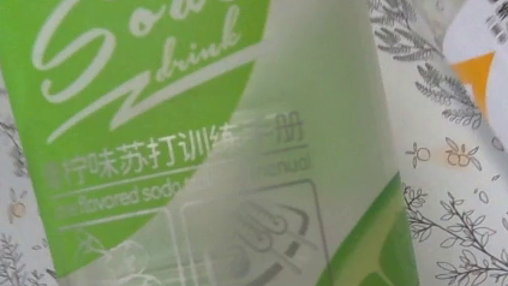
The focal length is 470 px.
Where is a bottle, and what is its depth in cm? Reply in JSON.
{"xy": [187, 60], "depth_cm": 5.3}
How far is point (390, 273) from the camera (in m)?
0.060
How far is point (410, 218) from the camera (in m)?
0.201
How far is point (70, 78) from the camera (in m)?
0.054
